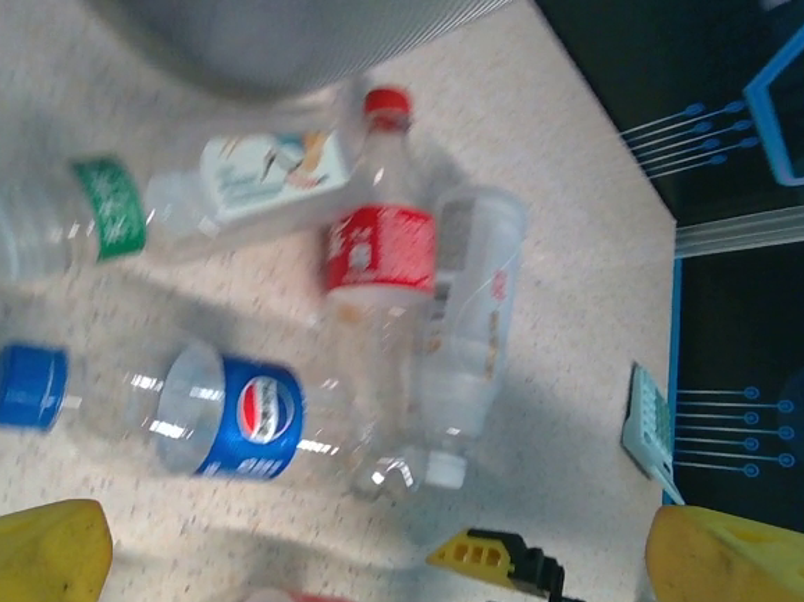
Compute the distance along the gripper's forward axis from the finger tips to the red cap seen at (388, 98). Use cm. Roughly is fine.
around 29 centimeters
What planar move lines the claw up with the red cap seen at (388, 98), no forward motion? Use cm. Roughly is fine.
1 centimeter right, then 5 centimeters up
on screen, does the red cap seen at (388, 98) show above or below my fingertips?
above
